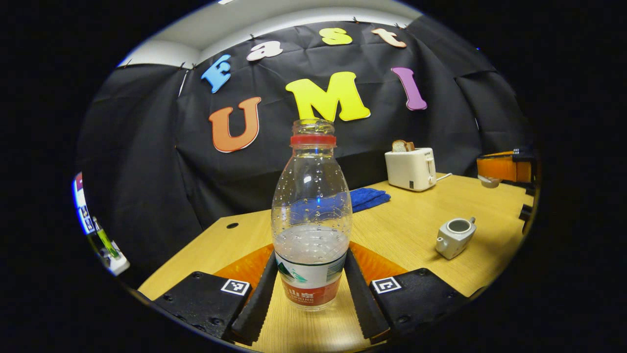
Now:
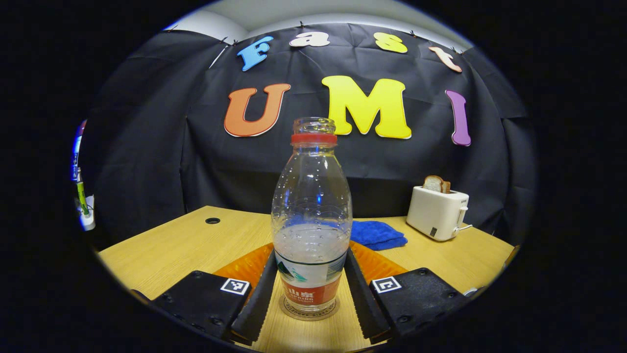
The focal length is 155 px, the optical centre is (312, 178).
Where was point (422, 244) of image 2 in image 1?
[405, 197]
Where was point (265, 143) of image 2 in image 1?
[255, 151]
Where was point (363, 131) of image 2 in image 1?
[330, 121]
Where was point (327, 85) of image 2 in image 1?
[291, 90]
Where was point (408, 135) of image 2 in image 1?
[368, 114]
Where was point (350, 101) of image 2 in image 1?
[313, 99]
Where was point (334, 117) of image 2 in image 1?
[304, 116]
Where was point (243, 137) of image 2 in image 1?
[235, 151]
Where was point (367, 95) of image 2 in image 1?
[326, 90]
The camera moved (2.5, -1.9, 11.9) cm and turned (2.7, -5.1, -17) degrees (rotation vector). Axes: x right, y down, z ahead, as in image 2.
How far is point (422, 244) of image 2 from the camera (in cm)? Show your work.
Same point in image 1: (405, 197)
Lens distortion: too large to triangulate
Estimated depth ~ 30.1 cm
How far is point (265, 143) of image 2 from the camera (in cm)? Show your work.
Same point in image 1: (255, 151)
Lens distortion: too large to triangulate
Estimated depth ~ 51.8 cm
